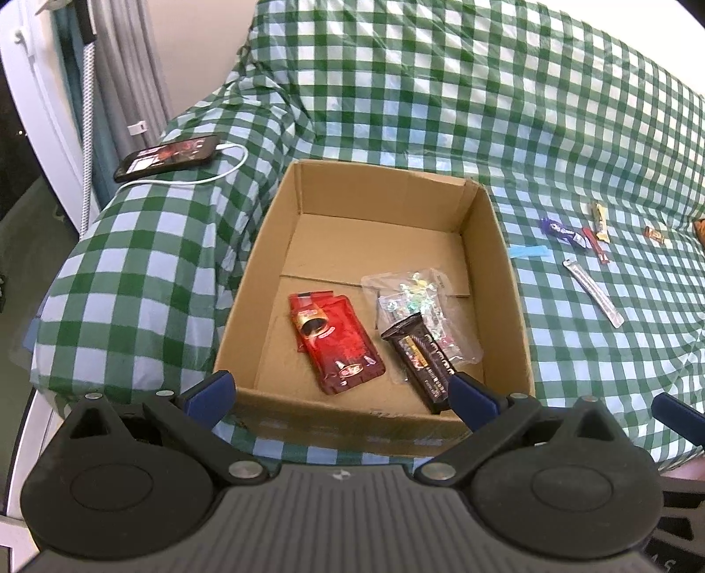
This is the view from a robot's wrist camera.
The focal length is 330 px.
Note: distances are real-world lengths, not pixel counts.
Q: Please determine how far apart the spot at pixel column 119, row 119 and the spot at pixel column 543, row 176 are.
A: 1064 millimeters
Q: Estimate the camera's range to the spot at pixel column 380, row 54.
A: 540 millimeters
Q: For my depth test, please say which of the spot at pixel column 119, row 119 and the spot at pixel column 354, row 414 is the farther object.
A: the spot at pixel column 119, row 119
Q: Depth of the spot at pixel column 543, row 176 from the viewer?
A: 646 millimeters
Q: From where the camera stands, is the spot at pixel column 495, row 448 or the spot at pixel column 376, row 49 closer?
A: the spot at pixel column 495, row 448
Q: Say the depth of the spot at pixel column 113, row 61.
A: 463 millimeters
